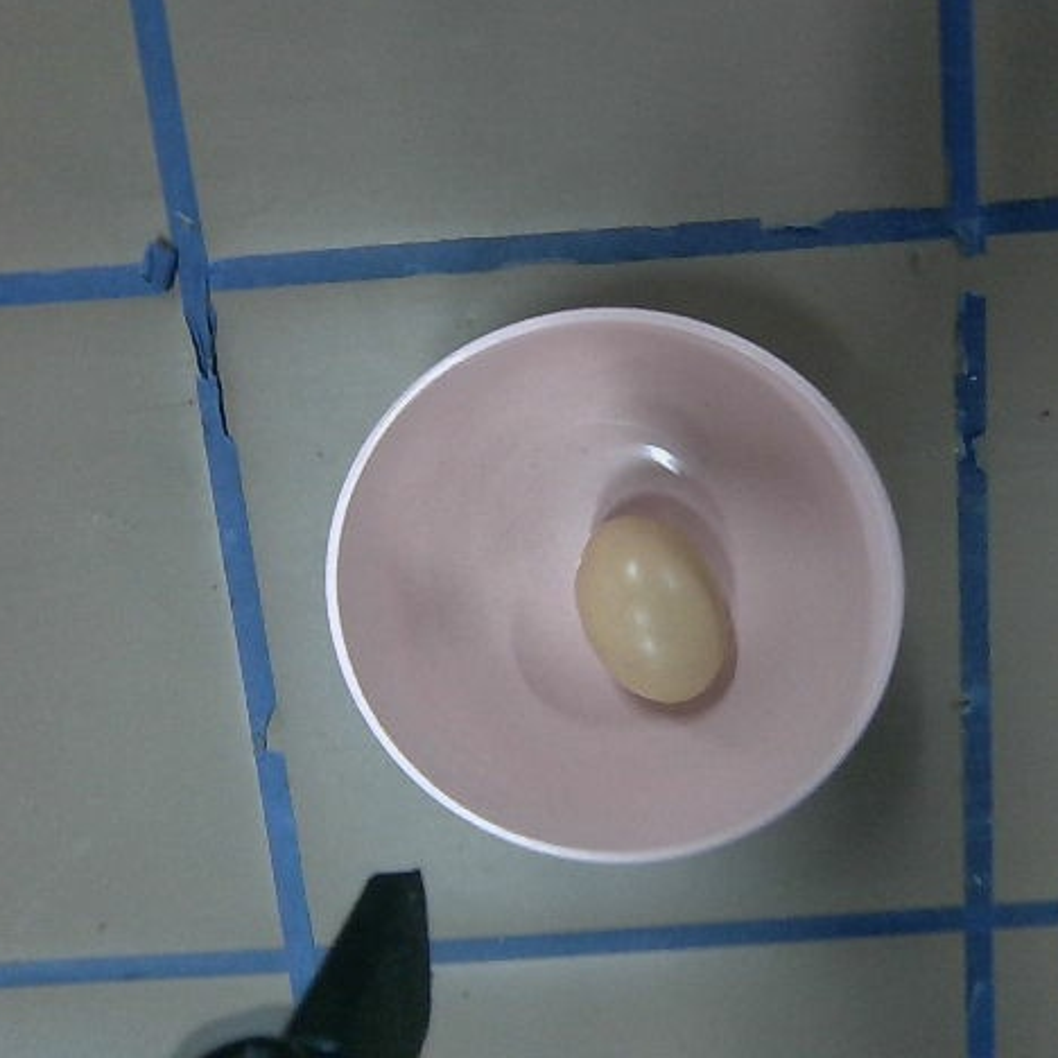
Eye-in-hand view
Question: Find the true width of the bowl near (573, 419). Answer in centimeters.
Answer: 15

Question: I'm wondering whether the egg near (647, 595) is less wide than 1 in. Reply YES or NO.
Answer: NO

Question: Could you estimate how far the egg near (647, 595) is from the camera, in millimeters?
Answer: 307

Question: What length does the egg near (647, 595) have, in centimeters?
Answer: 6

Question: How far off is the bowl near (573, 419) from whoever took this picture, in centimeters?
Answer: 32

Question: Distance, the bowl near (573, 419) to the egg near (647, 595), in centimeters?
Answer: 6

